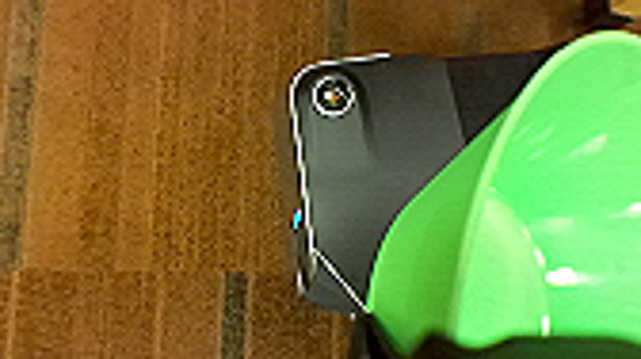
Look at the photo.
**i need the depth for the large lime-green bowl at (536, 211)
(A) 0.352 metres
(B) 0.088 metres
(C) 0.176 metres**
(C) 0.176 metres

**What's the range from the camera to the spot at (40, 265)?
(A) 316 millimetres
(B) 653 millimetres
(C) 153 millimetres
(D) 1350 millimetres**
(B) 653 millimetres

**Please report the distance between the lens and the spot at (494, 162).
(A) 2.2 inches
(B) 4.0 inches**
(B) 4.0 inches

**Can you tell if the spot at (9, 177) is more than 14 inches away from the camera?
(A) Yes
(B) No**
(A) Yes

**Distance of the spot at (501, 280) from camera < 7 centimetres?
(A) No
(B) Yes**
(A) No

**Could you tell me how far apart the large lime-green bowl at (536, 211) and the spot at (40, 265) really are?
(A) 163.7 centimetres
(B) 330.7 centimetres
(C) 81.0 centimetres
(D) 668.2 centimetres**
(C) 81.0 centimetres

